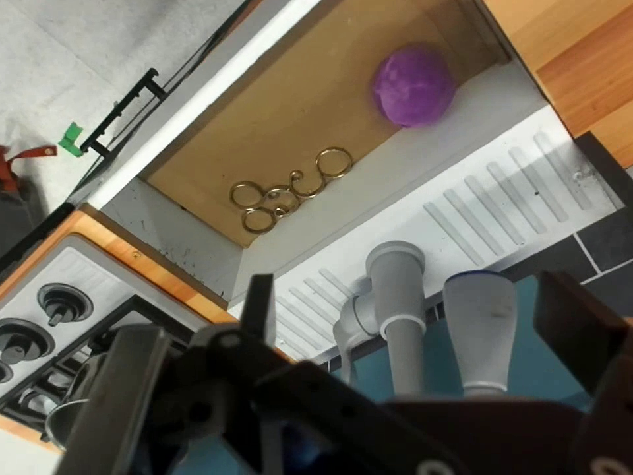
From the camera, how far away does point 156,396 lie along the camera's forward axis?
9.5cm

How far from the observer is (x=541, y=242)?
0.410 meters

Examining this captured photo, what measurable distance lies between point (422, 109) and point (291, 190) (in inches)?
6.73

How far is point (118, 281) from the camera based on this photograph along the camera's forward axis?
1.431 feet

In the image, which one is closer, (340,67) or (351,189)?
(340,67)

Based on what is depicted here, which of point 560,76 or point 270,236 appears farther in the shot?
point 270,236

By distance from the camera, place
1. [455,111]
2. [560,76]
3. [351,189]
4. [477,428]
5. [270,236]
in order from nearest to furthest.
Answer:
[477,428] → [560,76] → [455,111] → [351,189] → [270,236]

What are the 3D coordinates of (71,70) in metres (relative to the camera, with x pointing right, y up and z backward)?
(-0.468, 0.319, -0.934)

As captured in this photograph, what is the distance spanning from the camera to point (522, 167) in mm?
364

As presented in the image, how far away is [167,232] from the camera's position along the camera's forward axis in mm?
474

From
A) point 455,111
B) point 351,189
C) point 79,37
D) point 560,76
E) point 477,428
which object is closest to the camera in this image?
point 477,428

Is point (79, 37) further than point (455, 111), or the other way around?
point (79, 37)

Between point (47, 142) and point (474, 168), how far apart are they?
969 mm

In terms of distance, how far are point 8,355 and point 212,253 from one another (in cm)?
21.6

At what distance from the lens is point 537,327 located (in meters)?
0.163

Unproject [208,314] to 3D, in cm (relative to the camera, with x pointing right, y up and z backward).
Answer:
(-10.8, -7.6, -48.2)

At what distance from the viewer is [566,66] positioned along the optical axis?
11.75 inches

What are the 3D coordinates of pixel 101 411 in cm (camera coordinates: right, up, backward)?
(-4.0, -3.2, -9.0)

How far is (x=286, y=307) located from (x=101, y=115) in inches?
28.57

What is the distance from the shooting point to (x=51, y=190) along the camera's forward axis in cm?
110.4

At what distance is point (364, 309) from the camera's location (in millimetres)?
434

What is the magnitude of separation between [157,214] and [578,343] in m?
0.416

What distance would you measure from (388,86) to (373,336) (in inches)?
8.54
